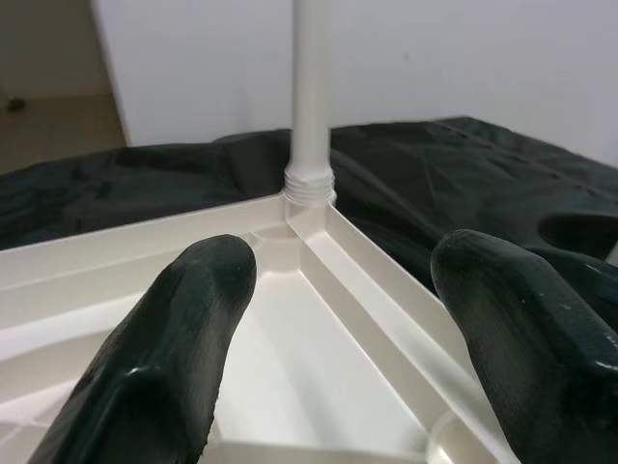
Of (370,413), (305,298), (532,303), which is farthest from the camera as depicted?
(305,298)

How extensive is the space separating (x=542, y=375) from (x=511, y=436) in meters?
0.016

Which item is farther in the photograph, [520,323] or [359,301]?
[359,301]

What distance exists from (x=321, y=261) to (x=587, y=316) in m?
0.232

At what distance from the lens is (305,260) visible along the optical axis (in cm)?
30.4

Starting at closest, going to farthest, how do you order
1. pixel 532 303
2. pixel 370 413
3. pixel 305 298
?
pixel 532 303, pixel 370 413, pixel 305 298

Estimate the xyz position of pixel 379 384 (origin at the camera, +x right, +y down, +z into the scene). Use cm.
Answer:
(3.9, 8.6, 22.3)

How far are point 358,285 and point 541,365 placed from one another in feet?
0.671

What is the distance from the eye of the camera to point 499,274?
0.233 ft

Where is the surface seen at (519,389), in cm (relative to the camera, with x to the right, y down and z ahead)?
(3.6, 2.7, 6.8)

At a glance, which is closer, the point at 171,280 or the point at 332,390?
the point at 171,280

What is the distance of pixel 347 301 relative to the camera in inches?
10.18

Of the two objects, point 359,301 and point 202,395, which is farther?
point 359,301

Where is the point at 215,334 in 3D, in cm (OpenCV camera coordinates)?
(-1.8, 1.9, 7.2)

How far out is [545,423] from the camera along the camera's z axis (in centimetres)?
6.3

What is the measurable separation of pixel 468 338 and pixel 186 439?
0.059m

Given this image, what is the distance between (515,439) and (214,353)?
55 millimetres

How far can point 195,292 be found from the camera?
0.225 feet

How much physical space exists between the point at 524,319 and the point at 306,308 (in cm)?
21.7

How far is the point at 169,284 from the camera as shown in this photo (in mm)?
69

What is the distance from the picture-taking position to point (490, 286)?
2.94 inches

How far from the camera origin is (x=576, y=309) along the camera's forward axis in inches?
2.44

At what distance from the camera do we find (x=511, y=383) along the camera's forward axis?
7.0cm
